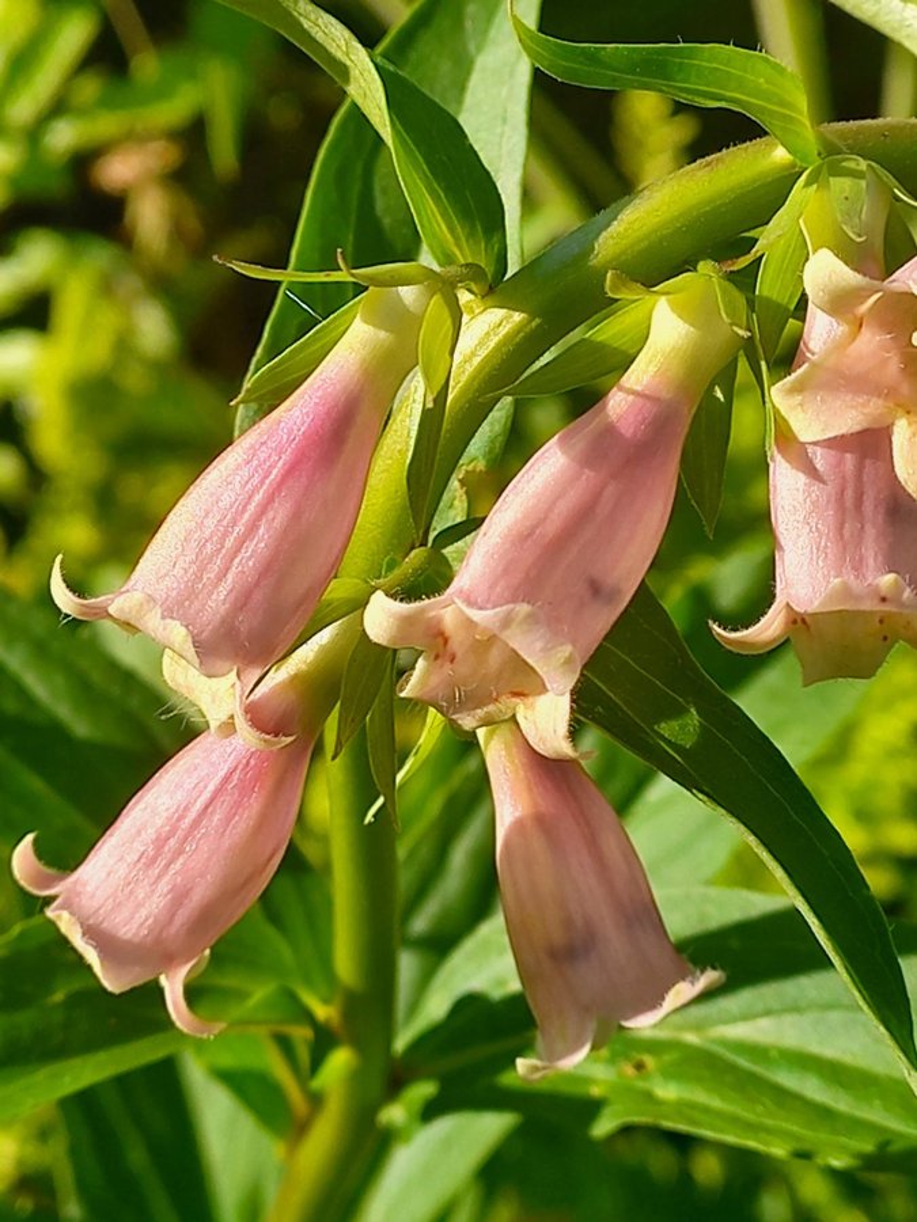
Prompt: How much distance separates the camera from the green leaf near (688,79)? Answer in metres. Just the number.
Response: 0.195

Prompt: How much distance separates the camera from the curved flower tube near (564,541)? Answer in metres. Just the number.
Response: 0.194

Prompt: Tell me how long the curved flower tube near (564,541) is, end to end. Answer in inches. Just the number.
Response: 1.5

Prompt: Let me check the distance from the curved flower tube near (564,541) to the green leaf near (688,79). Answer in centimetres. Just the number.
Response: 3.6

